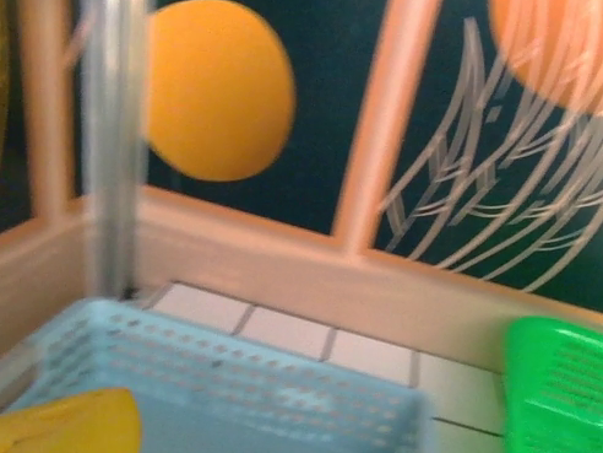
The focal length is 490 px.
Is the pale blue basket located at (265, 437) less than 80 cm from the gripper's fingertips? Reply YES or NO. YES.
